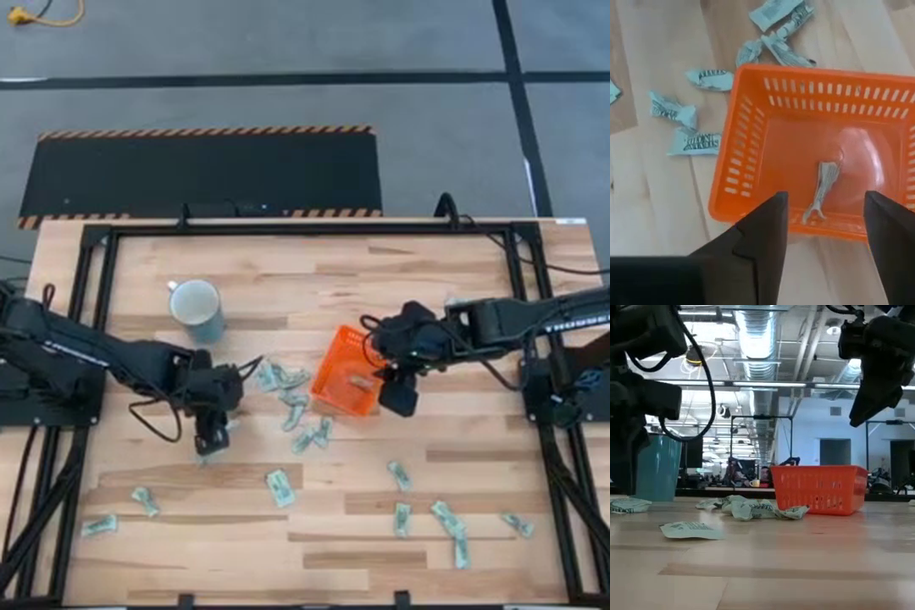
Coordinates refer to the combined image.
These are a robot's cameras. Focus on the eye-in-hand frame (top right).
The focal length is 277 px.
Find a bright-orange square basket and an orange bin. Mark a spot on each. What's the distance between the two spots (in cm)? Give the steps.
Bright-orange square basket: at (834, 148), depth ≈ 24.1 cm
Orange bin: at (748, 145), depth ≈ 22.0 cm
Difference in the image plane ≈ 7.1 cm
Depth difference = 24.1 − 22.0 = 2.1 cm
Straight-line distance = √(difference in the image plane² + depth difference²) = √(7.1² + 2.1²) = 7.4 cm
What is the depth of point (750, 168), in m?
0.228
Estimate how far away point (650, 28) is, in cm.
28.5
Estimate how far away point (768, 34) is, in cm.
27.3
